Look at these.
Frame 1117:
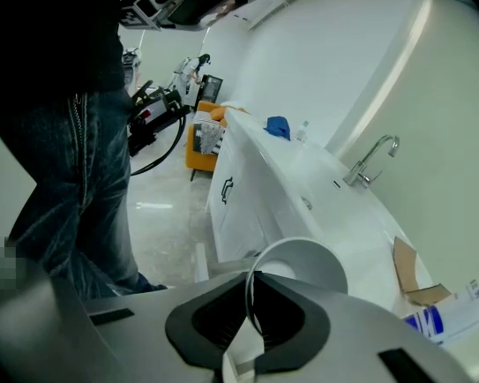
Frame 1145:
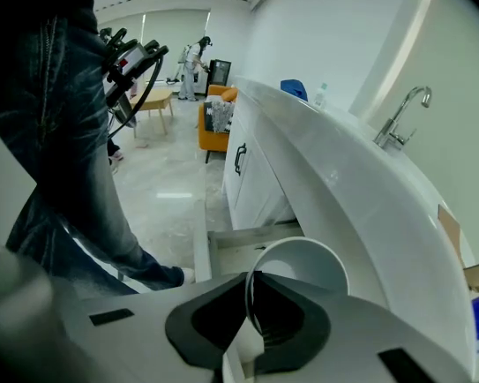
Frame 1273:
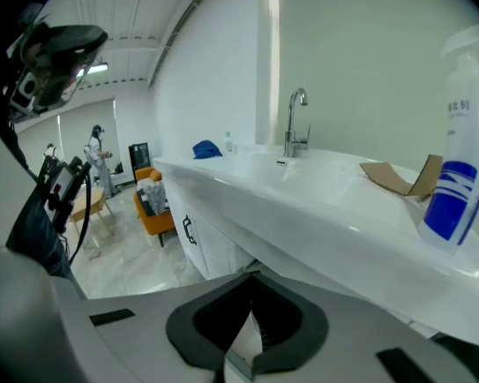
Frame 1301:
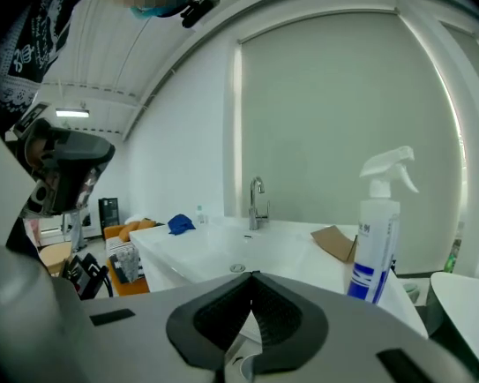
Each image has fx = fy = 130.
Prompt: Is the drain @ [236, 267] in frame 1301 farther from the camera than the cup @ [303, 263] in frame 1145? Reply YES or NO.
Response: YES.

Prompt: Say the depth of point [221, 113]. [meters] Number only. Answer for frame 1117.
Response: 1.927

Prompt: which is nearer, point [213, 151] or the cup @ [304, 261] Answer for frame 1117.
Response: cup @ [304, 261]

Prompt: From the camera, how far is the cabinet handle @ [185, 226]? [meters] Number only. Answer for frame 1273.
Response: 0.493

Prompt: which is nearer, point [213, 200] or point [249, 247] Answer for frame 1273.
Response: point [213, 200]

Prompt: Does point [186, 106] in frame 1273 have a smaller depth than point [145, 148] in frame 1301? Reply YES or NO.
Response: YES.

